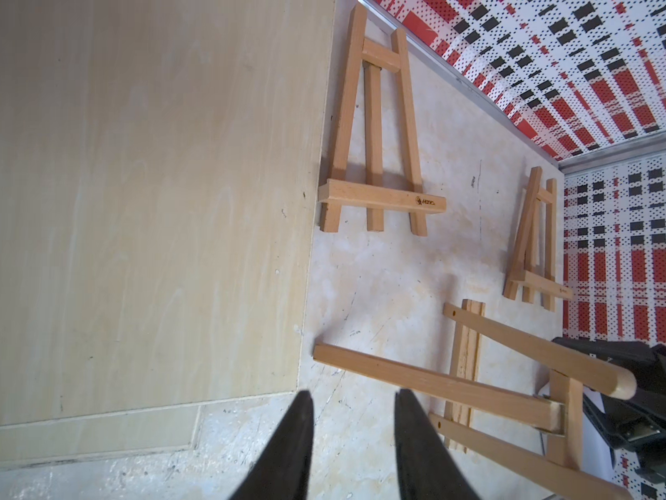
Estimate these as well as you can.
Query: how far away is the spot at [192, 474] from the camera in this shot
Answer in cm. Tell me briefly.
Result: 26.8 cm, roughly.
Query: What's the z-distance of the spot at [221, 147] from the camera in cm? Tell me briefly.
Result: 28.2 cm or so.
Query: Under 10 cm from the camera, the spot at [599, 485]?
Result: Nope.
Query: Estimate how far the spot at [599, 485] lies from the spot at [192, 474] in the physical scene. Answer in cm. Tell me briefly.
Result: Roughly 32.2 cm in a straight line.
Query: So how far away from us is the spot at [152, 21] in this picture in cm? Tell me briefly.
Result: I'd say 25.7 cm.
